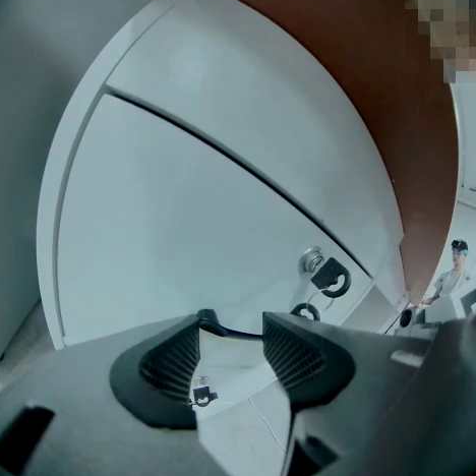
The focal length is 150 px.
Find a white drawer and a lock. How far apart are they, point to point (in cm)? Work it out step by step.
White drawer: pixel (173, 218), depth: about 7.0 cm
Lock: pixel (312, 257), depth: about 10.2 cm
Gap across the image: about 9.0 cm
Depth gap = 10.2 - 7.0 = 3.2 cm
Distance = sqrt(gap across the image^2 + depth gap^2) = sqrt(9.0^2 + 3.2^2) = 9.6 cm
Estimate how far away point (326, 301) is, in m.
0.141
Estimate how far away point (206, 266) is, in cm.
8.6
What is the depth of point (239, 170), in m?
0.069
